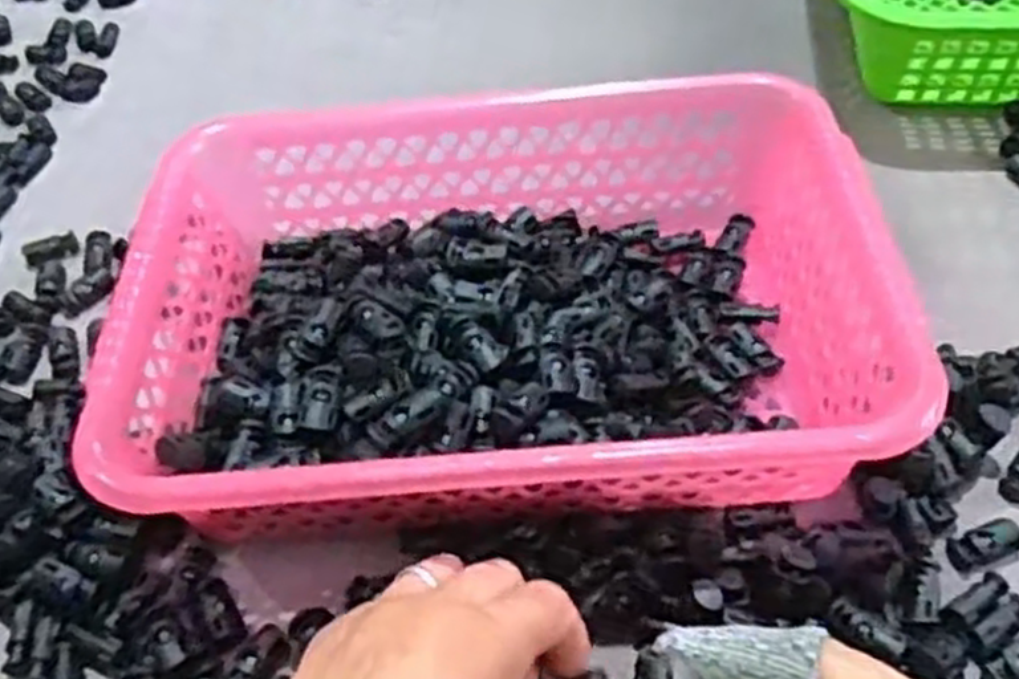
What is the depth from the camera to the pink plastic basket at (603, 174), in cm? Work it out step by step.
Edge pixels: (71, 436), (948, 377)
True span across the view ~ 38.2 cm
Span in pixels = sqrt((948 - 71)**2 + (436 - 377)**2) = 879 px
Focal length ~ 1050 px
Distance = focal length * true span / span in pixels = 1050 * 38.2 / 879 = 45.6 cm
